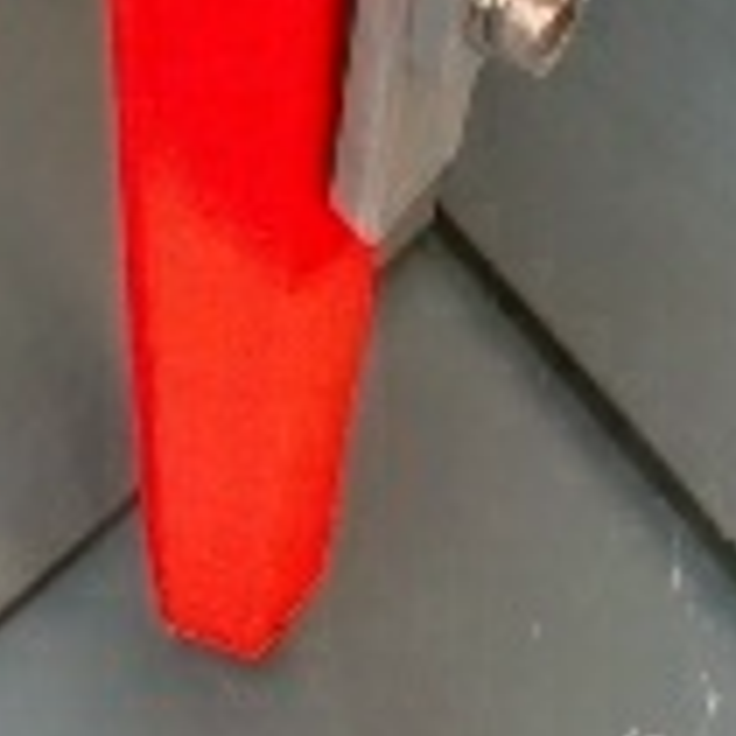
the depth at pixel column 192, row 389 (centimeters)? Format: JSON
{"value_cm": 17.6}
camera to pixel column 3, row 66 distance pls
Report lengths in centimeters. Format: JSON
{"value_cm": 22.6}
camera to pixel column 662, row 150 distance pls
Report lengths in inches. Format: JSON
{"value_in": 11.0}
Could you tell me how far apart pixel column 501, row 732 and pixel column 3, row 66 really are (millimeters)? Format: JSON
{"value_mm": 155}
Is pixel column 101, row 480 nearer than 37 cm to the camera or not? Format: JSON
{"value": true}
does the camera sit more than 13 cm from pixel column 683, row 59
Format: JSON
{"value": true}
